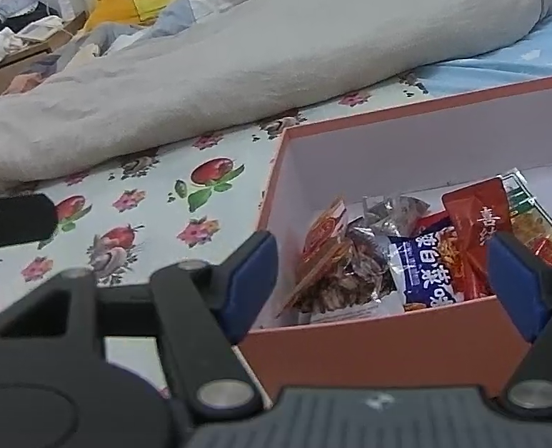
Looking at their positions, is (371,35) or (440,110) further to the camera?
(371,35)

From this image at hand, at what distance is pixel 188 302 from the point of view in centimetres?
8.9

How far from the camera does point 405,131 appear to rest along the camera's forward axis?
0.562m

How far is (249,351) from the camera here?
35.3 cm

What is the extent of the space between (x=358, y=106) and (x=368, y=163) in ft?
0.837

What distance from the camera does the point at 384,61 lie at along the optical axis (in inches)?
32.87

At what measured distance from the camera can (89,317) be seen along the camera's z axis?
0.082 m

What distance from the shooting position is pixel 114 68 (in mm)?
1052

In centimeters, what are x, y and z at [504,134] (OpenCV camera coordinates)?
(25.3, -9.6, 54.5)

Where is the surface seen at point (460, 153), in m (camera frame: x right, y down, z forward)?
(0.207, -0.077, 0.567)

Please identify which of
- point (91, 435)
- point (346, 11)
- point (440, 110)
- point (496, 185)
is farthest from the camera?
point (346, 11)

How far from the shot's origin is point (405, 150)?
0.576 m

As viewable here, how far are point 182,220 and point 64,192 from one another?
0.957ft

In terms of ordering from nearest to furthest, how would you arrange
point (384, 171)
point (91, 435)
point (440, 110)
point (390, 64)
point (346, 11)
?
point (91, 435) < point (440, 110) < point (384, 171) < point (390, 64) < point (346, 11)

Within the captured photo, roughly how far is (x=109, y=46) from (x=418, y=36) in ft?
3.172

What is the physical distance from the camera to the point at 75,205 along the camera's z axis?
0.820 metres

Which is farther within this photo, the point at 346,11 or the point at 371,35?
the point at 346,11

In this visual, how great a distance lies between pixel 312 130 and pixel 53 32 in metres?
1.797

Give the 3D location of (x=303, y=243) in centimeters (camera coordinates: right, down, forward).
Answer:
(2.9, 2.1, 57.3)

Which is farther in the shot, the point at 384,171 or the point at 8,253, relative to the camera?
the point at 8,253

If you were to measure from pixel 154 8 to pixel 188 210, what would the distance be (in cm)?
127.4

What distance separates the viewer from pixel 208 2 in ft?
3.930

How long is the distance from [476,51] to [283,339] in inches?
27.90
